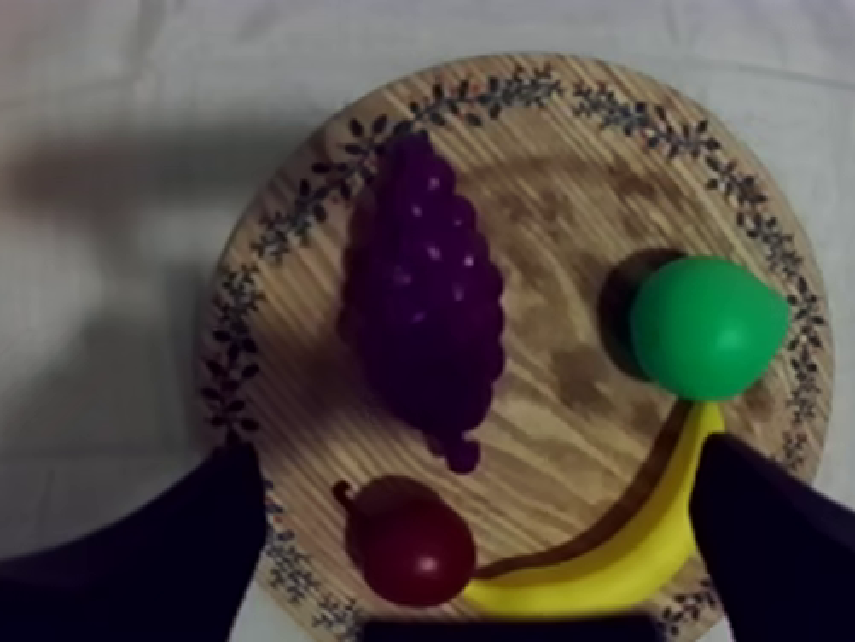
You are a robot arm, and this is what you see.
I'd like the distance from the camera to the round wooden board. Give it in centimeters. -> 30.3
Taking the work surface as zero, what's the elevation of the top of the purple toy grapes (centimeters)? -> 6.1
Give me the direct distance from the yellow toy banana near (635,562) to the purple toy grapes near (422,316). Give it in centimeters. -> 15.5
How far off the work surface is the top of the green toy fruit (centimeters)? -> 6.2
